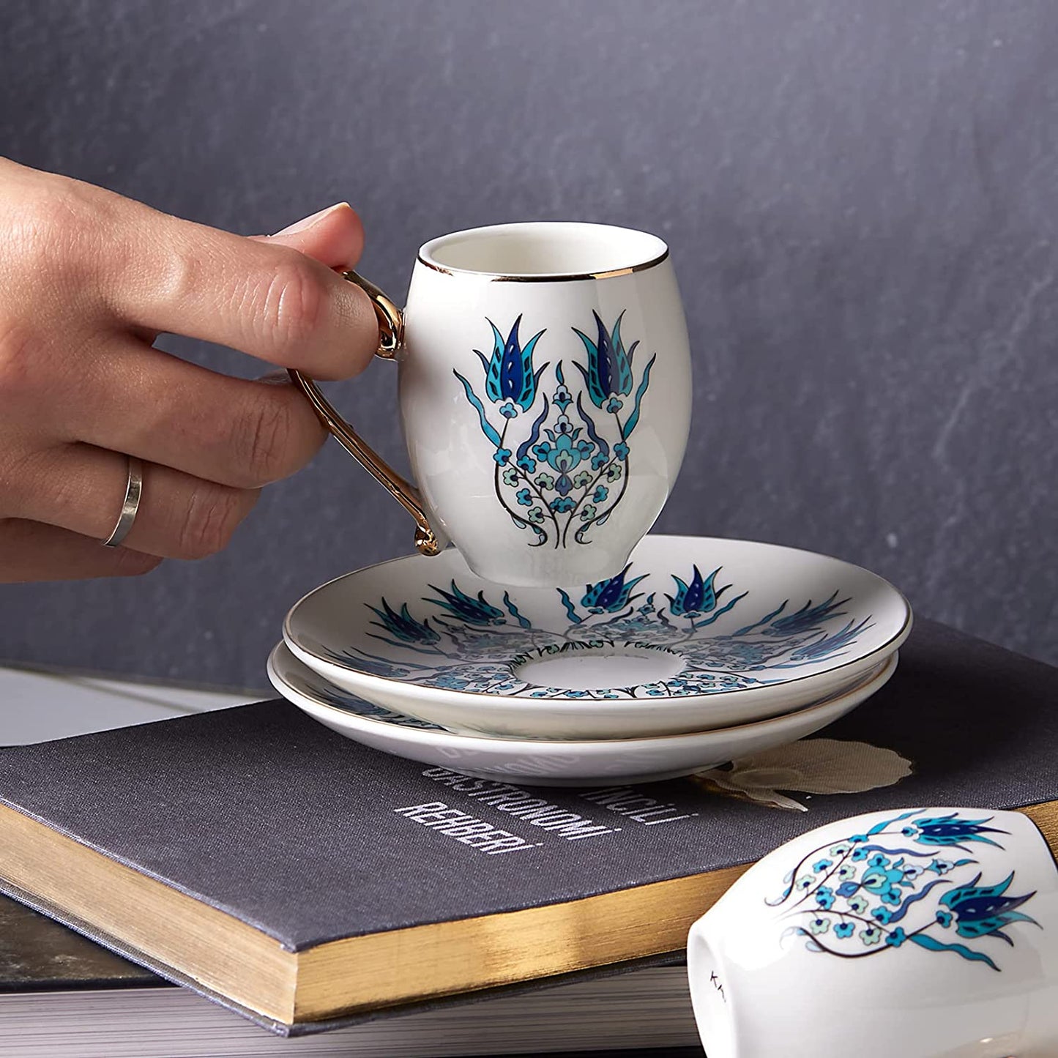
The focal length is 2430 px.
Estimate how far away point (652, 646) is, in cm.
50.2
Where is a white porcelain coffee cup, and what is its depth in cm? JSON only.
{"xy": [535, 397], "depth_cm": 45.4}
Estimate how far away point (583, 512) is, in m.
0.47
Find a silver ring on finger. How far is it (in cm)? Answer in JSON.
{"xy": [128, 504], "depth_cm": 48.7}
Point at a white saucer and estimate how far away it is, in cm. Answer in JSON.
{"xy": [551, 753], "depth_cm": 43.2}
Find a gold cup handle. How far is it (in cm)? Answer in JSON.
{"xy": [354, 439], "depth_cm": 48.3}
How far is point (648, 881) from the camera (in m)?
0.41
